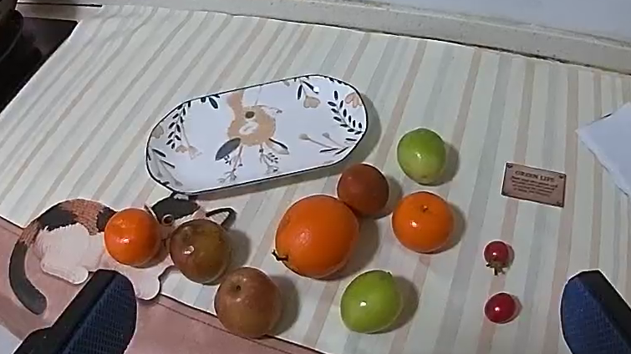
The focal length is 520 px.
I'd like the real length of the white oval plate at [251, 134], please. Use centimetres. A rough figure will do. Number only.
28
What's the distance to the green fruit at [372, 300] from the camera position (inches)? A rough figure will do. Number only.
18
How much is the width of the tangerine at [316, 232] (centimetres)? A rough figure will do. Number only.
7
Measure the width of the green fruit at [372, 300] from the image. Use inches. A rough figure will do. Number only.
2
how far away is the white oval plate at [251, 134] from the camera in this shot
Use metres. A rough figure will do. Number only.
0.65
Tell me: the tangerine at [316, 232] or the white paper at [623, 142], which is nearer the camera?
tangerine
